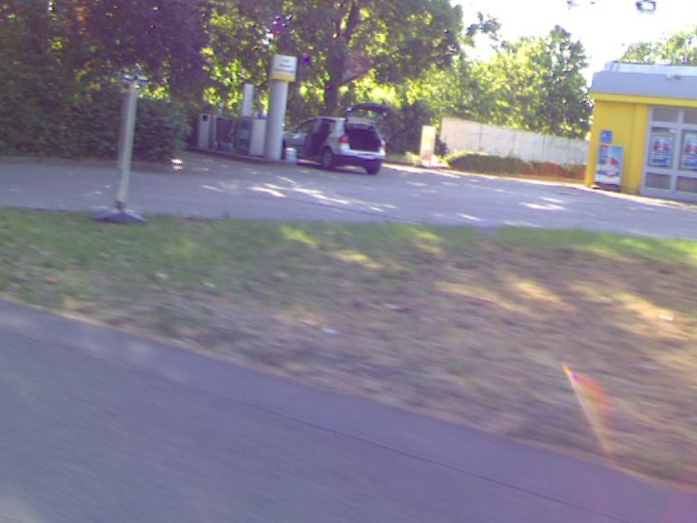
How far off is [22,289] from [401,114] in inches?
1529

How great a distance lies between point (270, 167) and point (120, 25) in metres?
7.00

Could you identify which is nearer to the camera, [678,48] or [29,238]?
[29,238]

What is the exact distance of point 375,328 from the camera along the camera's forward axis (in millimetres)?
6954

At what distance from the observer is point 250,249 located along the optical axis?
10.2 metres

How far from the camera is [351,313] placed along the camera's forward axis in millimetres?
7425

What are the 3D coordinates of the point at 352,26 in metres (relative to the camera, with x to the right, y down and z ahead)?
(0.17, -9.03, 37.70)

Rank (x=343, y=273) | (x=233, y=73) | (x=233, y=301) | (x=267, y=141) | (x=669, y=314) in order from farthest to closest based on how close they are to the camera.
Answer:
1. (x=233, y=73)
2. (x=267, y=141)
3. (x=343, y=273)
4. (x=669, y=314)
5. (x=233, y=301)

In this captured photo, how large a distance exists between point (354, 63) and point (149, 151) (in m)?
17.8

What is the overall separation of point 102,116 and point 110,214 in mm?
6829

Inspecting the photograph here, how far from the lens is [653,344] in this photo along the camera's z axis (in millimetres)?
7425

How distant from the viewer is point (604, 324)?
8074mm

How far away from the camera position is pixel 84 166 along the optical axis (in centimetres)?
1965

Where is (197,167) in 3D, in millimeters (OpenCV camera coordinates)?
(-4012, -2441, 25588)

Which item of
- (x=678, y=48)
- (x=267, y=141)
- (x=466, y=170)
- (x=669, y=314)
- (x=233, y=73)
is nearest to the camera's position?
(x=669, y=314)

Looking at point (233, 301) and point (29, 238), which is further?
point (29, 238)

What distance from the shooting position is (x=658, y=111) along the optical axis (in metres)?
31.4

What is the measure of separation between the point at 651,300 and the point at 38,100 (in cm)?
1396

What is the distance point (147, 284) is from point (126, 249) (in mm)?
1664

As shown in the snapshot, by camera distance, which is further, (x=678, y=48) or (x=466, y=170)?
(x=678, y=48)

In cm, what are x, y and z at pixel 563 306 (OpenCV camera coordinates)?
(192, 38, 863)

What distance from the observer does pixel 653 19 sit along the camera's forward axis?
950 centimetres

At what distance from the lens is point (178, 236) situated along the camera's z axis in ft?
35.4
